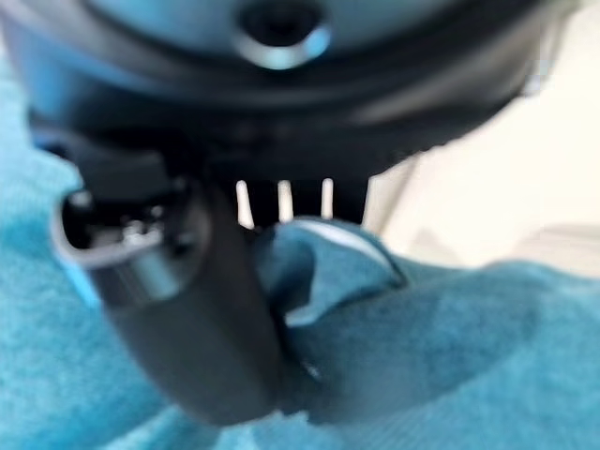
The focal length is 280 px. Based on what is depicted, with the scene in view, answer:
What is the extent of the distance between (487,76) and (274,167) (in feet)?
0.159

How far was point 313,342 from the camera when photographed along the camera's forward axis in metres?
0.101

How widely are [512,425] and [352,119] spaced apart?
0.106m

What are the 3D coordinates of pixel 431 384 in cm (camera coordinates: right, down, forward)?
(4.3, 4.9, 9.3)

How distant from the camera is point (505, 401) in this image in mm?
87

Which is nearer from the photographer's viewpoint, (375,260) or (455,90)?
(455,90)

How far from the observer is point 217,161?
0.065 metres

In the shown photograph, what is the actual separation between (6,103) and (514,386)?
0.212 m

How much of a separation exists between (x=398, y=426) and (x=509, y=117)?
39.9 centimetres

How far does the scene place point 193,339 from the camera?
0.070 meters

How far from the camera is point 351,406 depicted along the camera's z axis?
0.315 ft

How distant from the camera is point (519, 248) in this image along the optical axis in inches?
10.17

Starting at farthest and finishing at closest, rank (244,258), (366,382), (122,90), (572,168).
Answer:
(572,168) > (366,382) > (244,258) > (122,90)

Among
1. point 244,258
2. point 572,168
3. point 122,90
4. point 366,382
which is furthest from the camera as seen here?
point 572,168

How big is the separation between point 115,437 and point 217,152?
146 mm

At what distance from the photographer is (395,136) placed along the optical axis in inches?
2.54

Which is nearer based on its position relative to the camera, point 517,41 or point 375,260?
point 517,41

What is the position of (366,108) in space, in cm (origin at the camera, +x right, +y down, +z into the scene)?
(1.3, -2.5, 5.6)

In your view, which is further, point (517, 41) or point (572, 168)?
point (572, 168)

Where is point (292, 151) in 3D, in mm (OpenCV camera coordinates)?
(-2, -19, 66)

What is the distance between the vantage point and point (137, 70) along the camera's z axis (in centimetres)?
4.9

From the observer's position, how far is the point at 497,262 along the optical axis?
0.110 metres

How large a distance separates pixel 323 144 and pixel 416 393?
8.5 cm
